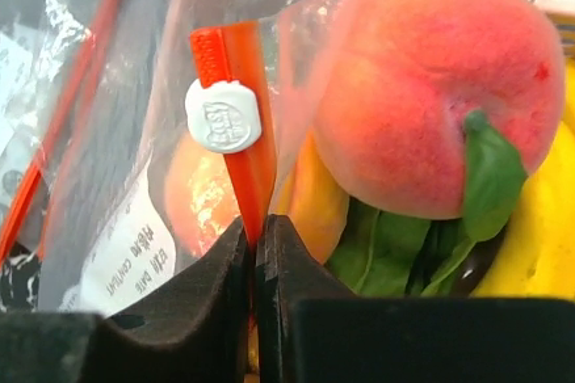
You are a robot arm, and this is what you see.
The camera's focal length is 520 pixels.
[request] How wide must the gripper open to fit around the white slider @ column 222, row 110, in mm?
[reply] Close to 14mm.
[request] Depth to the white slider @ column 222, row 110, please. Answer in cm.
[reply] The camera is 10.1cm from the white slider @ column 222, row 110.
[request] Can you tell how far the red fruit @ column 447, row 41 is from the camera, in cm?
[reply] About 12.3cm from the camera.
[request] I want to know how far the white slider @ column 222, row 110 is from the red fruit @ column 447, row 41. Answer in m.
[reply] That's roughly 0.059m.
